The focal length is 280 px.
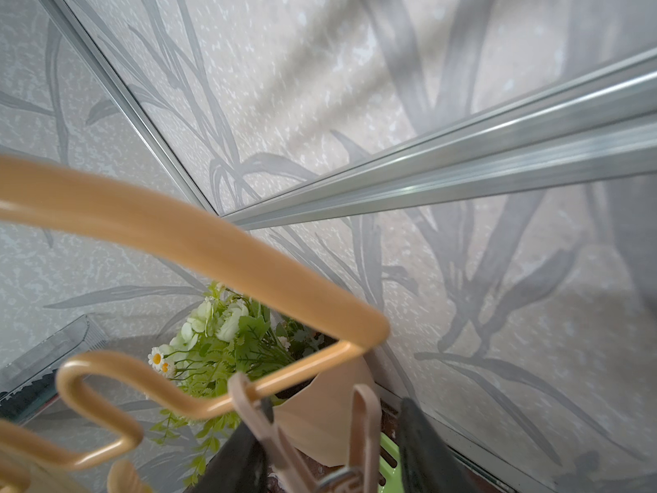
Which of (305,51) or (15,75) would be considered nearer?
(305,51)

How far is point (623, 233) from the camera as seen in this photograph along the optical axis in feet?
0.459

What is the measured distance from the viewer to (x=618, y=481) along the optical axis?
0.795ft

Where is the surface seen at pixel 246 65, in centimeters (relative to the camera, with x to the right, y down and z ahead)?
(-8.0, -16.4, 27.3)

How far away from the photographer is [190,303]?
66.2cm

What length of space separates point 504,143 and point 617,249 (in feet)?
0.297

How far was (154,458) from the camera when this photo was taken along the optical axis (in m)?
0.623

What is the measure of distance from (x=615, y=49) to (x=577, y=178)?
4.9 cm

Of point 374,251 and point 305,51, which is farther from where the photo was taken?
point 374,251

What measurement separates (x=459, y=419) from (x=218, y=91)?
519 mm

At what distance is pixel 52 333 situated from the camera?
21.16 inches

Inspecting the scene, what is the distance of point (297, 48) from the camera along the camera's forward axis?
21.8 cm

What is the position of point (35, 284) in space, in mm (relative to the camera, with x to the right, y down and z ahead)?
(-545, 67, 525)

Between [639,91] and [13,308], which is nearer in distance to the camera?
[639,91]

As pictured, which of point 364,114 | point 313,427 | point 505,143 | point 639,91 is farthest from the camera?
point 313,427

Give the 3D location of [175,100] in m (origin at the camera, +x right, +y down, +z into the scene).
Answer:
(-0.240, -0.213, 0.443)

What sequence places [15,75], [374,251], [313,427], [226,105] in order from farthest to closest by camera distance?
[15,75] → [313,427] → [226,105] → [374,251]

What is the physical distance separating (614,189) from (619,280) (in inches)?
2.12

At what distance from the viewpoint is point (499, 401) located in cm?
30.4

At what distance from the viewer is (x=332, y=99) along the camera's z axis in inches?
8.76

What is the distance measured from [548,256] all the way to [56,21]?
0.833 metres

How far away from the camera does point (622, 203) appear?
0.134 meters

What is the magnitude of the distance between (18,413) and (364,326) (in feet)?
2.210
